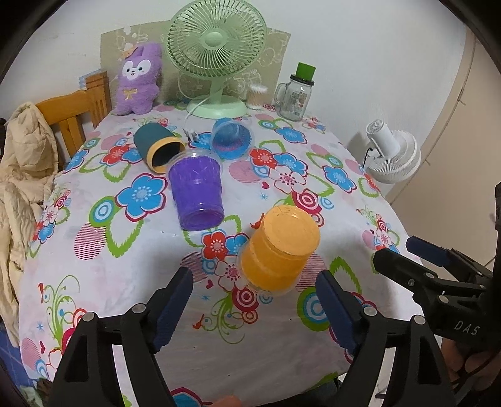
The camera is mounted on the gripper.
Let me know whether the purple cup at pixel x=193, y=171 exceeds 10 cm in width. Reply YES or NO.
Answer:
NO
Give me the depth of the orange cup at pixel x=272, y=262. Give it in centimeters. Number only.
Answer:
16.2
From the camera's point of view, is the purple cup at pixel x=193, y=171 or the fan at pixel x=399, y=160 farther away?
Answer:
fan
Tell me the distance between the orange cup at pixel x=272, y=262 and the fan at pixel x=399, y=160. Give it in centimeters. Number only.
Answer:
78.5
